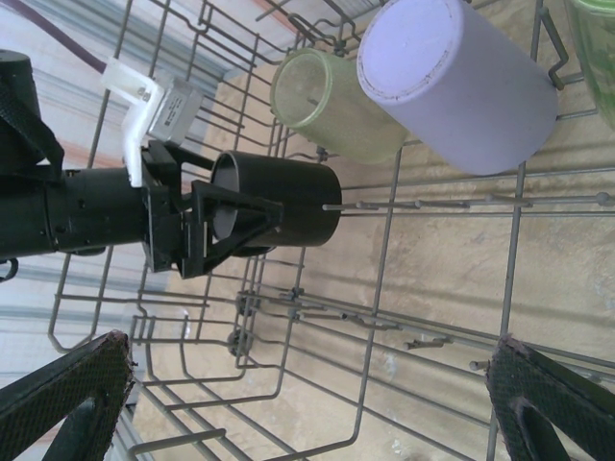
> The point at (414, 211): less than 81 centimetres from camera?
Yep
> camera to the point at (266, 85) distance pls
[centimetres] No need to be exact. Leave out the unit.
64
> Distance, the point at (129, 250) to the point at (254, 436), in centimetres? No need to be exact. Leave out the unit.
47
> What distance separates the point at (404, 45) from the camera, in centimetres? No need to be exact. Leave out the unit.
19
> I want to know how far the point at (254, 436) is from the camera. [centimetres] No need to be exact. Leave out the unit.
46
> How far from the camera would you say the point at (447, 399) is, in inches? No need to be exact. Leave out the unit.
12
